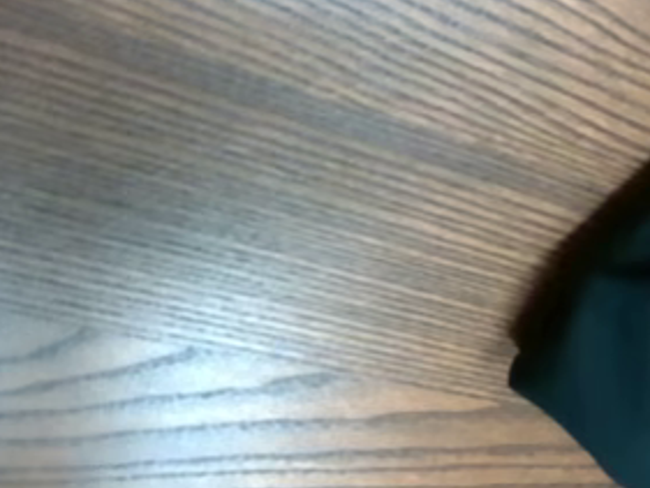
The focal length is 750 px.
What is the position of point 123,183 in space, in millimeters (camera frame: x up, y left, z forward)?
(17, 56, 226)

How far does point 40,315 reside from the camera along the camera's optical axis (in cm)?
24.0

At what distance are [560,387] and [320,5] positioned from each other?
0.145m

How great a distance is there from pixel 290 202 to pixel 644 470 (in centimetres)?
15.1

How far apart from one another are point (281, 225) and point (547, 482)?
0.545ft

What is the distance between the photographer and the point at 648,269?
23.9cm

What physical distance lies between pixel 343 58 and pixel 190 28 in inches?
1.64

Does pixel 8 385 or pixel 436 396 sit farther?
pixel 436 396

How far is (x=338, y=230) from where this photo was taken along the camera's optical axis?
242mm

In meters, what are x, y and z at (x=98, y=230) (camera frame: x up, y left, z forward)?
(0.003, 0.065, 0.231)

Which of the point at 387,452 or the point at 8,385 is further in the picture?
the point at 387,452

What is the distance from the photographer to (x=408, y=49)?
221mm

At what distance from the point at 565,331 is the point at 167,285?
0.131 m

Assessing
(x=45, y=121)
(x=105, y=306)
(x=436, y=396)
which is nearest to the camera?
(x=45, y=121)

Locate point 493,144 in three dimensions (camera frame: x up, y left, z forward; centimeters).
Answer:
(3.1, -5.4, 23.7)

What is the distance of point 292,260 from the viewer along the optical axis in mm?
244

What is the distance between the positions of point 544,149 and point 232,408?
0.452ft

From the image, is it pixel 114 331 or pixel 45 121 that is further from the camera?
pixel 114 331

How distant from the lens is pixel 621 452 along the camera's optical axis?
0.799ft

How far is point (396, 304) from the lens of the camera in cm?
25.7

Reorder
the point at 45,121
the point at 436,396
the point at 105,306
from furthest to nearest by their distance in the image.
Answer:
the point at 436,396
the point at 105,306
the point at 45,121

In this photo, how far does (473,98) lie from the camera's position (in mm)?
229

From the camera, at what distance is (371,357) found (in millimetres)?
264
